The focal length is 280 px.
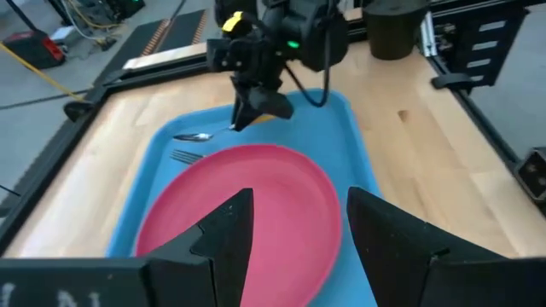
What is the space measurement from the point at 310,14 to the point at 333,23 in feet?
0.094

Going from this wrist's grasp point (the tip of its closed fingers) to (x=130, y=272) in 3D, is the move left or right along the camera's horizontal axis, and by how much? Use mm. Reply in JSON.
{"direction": "left", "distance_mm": 28}

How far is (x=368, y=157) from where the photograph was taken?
1.303ft

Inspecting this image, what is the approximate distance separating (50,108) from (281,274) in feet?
11.011

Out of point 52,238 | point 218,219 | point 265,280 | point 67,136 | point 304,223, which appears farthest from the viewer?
point 67,136

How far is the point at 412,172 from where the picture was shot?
36.5 cm

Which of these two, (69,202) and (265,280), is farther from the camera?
(69,202)

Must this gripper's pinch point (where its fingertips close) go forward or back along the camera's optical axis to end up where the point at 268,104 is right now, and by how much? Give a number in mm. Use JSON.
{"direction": "forward", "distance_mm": 241}

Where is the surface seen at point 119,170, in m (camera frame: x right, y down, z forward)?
(-0.283, 0.026, 0.497)

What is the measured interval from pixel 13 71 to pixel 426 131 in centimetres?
502.6

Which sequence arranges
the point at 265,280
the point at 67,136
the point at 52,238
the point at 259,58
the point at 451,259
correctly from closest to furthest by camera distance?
the point at 451,259
the point at 265,280
the point at 259,58
the point at 52,238
the point at 67,136

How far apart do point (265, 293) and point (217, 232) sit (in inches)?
9.99

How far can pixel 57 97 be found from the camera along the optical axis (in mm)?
2865

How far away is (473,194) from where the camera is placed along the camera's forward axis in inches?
12.90

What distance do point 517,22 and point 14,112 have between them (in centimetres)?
393.5

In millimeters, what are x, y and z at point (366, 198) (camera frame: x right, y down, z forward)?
(31, 14, 93)

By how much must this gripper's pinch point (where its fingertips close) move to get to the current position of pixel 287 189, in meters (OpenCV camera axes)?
(0.006, 0.026, 0.262)

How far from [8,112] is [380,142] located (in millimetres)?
3865

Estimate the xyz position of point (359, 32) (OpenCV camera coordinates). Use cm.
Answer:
(18.7, -27.4, 60.9)

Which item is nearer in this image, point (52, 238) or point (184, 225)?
point (184, 225)

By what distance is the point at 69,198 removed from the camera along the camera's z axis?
0.477 metres

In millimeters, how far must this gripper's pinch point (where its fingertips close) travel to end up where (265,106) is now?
256

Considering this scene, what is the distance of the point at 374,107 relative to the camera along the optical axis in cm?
46.6

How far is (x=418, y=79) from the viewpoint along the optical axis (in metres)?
0.487

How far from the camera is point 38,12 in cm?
408.8

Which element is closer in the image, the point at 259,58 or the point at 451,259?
the point at 451,259

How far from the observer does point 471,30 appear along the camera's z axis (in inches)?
23.35
